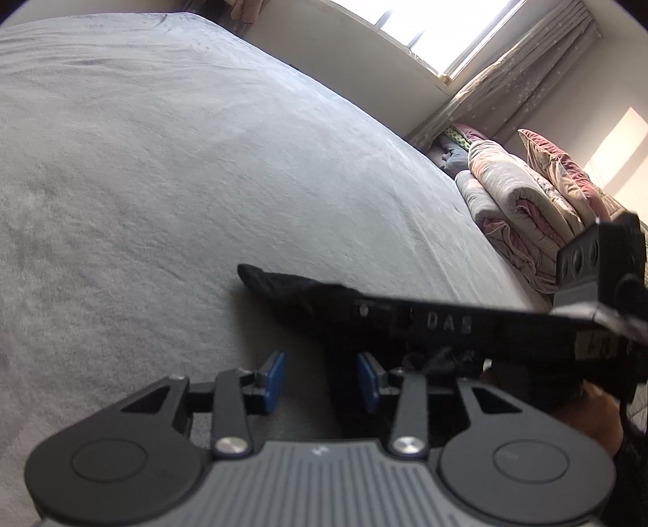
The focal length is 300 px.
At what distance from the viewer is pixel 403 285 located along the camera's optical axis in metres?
0.33

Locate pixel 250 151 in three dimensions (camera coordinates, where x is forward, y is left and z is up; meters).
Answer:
(0.322, 0.080, 0.156)

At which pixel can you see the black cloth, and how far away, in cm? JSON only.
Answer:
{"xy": [291, 290], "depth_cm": 17.9}

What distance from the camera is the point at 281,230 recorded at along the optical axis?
0.26 meters

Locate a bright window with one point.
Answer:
[438, 28]

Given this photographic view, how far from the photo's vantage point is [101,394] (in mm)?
104

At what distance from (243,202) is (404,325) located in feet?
0.61

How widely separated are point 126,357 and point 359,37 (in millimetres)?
2406

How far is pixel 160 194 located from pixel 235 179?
86 mm

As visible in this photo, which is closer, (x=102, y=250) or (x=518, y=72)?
(x=102, y=250)

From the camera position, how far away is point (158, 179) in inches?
8.22

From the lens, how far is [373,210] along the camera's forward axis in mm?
419

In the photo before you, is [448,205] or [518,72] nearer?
[448,205]

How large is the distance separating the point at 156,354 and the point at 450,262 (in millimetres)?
480

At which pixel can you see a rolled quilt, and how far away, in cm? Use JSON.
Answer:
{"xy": [514, 202], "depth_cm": 80.5}

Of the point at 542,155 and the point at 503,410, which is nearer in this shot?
the point at 503,410

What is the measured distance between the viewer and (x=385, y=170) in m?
0.61

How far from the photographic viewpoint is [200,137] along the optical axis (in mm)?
283

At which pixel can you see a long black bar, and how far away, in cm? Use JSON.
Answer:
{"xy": [465, 319], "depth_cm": 11.1}

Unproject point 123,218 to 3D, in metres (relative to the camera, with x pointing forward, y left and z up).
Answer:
(0.167, 0.130, 0.045)

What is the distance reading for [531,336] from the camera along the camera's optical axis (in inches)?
3.79

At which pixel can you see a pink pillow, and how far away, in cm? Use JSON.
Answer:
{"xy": [562, 165], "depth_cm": 84.9}
